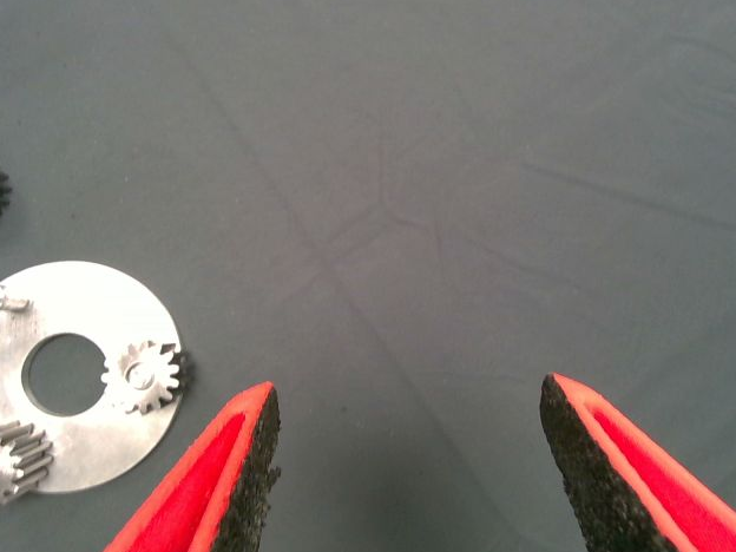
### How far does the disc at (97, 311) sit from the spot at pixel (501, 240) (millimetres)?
268mm

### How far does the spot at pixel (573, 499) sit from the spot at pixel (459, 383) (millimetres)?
230mm

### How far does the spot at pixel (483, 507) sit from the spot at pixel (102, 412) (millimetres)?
250mm

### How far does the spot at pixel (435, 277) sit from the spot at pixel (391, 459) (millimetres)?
124mm

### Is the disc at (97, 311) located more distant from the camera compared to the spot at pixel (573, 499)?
yes

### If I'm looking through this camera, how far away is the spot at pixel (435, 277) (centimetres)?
31.0cm

